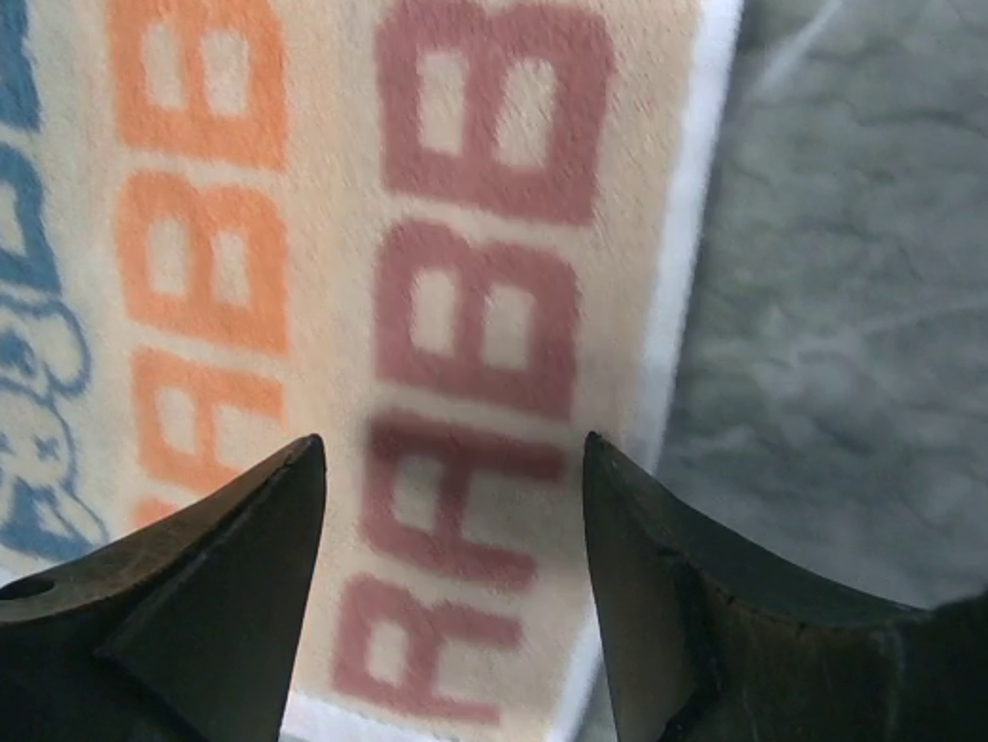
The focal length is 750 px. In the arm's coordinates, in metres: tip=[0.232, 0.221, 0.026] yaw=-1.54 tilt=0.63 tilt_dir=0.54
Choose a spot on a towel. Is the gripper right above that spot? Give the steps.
Towel: pixel (220, 188)
Where the gripper would land: (466, 439)
Offset right in the image: about -0.051 m
Offset up in the image: about 0.051 m
Image right, in the arm's axes = (cos(yaw), sin(yaw)) = (cos(-1.54), sin(-1.54)) = (0.031, -1.000)
Image up, in the arm's axes = (-sin(yaw), cos(yaw)) = (1.000, 0.031)
Move = offset right * image right + offset up * image up = -0.051 * (0.031, -1.000) + 0.051 * (1.000, 0.031) = (0.049, 0.053) m
Goal = tip + move = (0.232, 0.221) + (0.049, 0.053) = (0.281, 0.274) m
Distance to move = sqrt(0.049^2 + 0.053^2) = 0.072 m
Lined up (within 0.02 m)? 0.072 >= 0.02, so no
